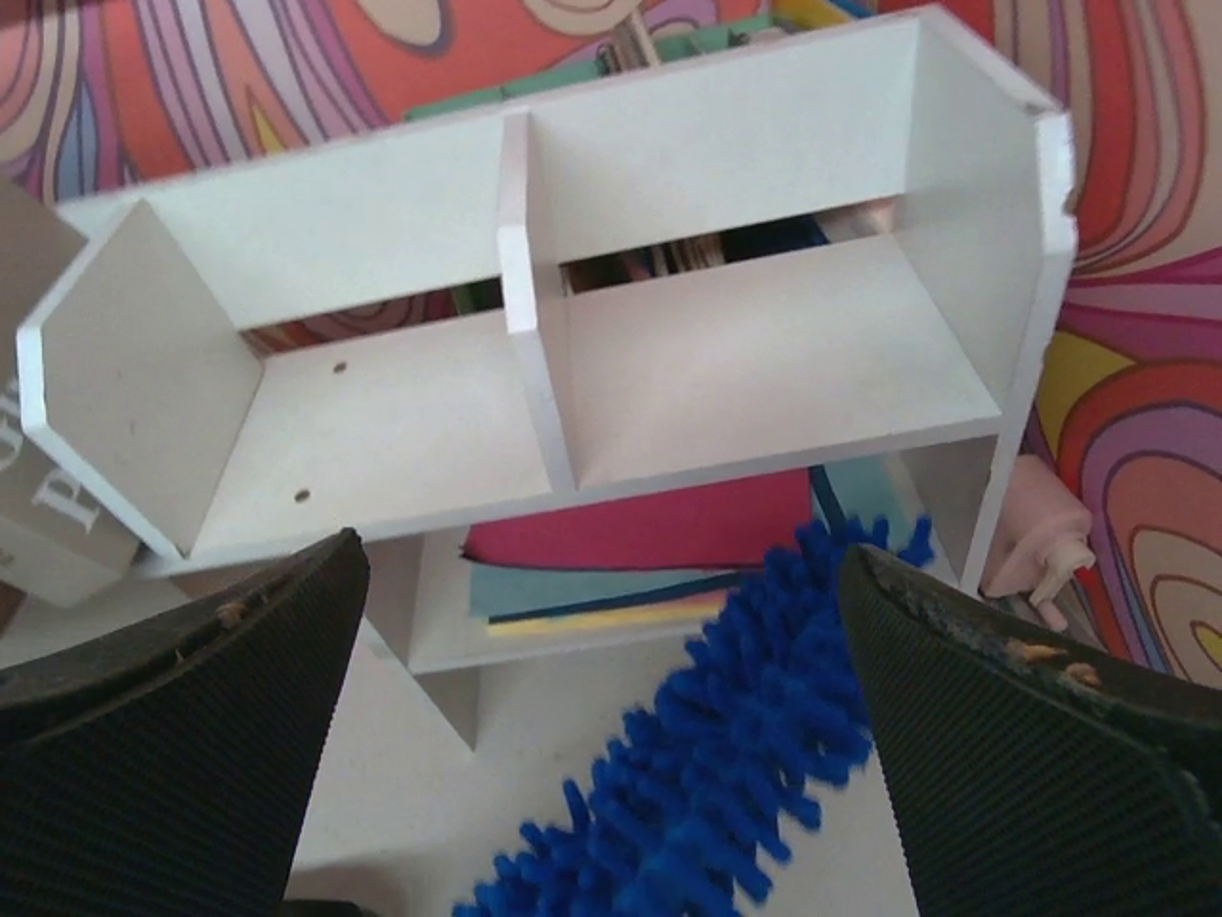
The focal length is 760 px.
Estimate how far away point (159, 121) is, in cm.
59.5
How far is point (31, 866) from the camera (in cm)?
6.8
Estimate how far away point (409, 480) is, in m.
0.354
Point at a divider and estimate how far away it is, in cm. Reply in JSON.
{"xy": [537, 316], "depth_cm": 26.7}
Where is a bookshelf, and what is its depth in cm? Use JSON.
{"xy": [898, 342], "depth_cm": 35.3}
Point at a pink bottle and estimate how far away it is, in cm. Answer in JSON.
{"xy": [1037, 549], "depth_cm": 49.2}
